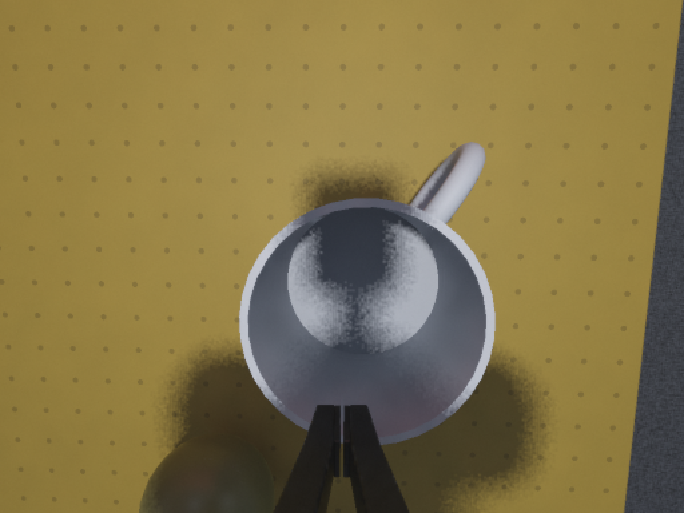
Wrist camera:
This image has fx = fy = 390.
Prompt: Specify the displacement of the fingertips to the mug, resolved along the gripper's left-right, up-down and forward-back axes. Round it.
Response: right 0.02 m, up 0.00 m, forward 0.11 m

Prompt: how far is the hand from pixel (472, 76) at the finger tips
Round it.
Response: 0.18 m

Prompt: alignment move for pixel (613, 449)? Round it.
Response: right 0.16 m, down 0.08 m

